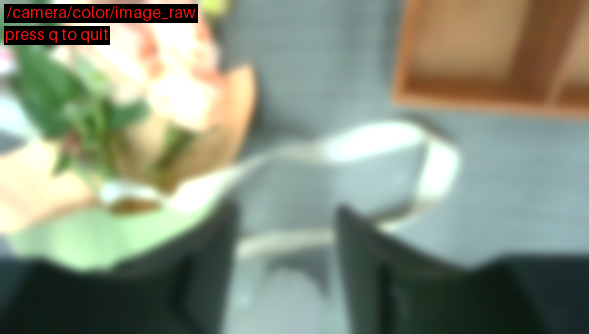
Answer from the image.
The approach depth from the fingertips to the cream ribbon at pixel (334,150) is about 0.110 m.
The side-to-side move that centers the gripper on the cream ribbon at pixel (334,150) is 0.043 m right.
